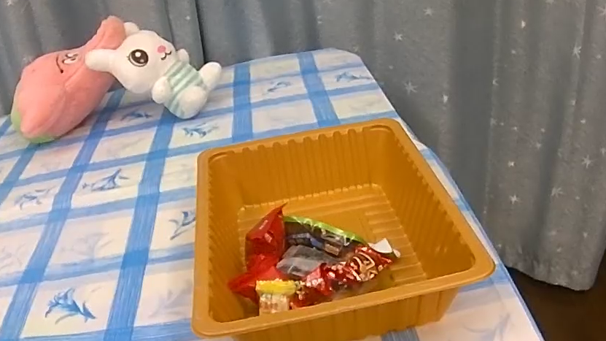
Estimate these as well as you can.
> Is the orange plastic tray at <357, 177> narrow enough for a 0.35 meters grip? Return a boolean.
True
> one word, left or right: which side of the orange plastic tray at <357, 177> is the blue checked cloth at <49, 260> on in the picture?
Left
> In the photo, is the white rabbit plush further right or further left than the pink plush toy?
Right
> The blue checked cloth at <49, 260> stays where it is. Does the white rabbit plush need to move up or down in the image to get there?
Down
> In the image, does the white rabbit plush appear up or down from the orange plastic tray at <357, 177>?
Up
